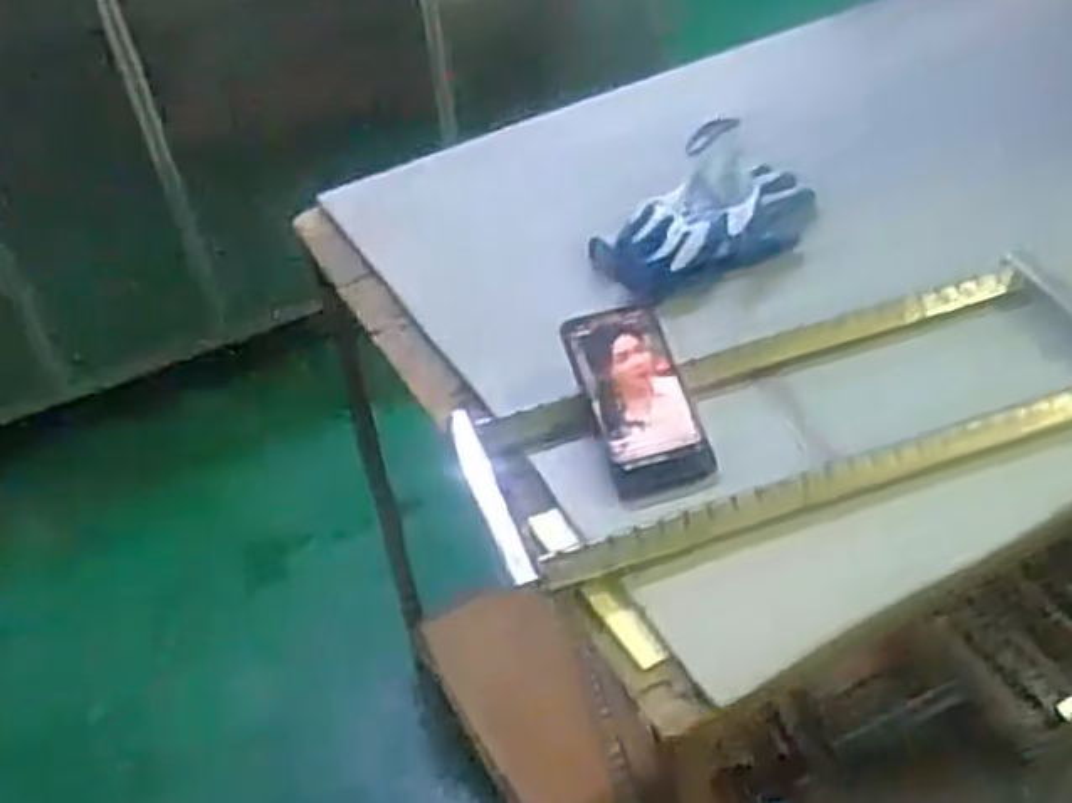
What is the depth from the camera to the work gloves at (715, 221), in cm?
103.6
